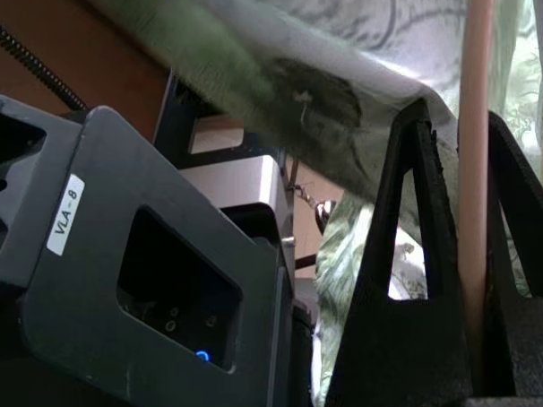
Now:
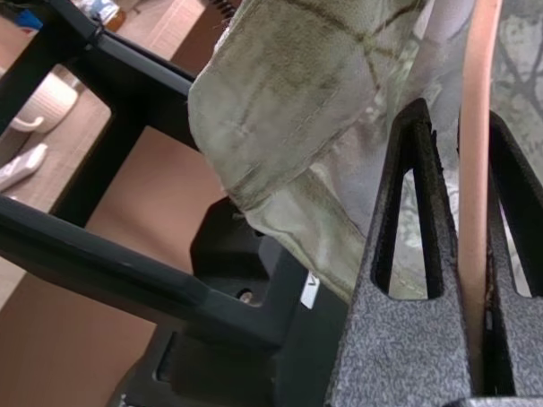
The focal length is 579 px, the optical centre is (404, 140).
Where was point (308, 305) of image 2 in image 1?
[57, 251]
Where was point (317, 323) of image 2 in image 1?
[69, 267]
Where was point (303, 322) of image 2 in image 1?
[51, 266]
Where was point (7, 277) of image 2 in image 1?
out of view
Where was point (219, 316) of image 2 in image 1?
out of view
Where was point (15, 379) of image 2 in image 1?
out of view
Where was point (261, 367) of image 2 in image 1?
[7, 313]
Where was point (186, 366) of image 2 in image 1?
out of view
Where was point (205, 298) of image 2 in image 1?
out of view
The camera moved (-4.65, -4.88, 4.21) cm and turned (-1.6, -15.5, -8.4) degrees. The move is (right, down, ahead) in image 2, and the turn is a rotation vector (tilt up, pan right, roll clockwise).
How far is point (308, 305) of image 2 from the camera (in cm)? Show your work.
In image 1: (57, 251)
Lens distortion: small
With the camera's turn undone = (57, 251) rotated by (1.6, 15.5, 8.4) degrees = (235, 188)
Disparity in y = 188 - 305 = -117 px
Pixels from centre = 188 - 140 = 48 px
Depth = (focal length * move down - pixels from centre * move ahead) / disparity = (579 * (-4.88) - 48 * 4.21) / (-117) = (-2825.52 - 202.08) / (-117) = -3027.6 / (-117) = 25.9 cm
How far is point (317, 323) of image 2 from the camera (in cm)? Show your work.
In image 1: (69, 267)
Lens distortion: small
With the camera's turn undone = (69, 267) rotated by (1.6, 15.5, 8.4) degrees = (243, 203)
Disparity in y = 203 - 323 = -120 px
Pixels from centre = 203 - 140 = 63 px
Depth = (focal length * move down - pixels from centre * move ahead) / disparity = (579 * (-4.88) - 63 * 4.21) / (-120) = (-2825.52 - 265.23) / (-120) = -3090.75 / (-120) = 25.8 cm
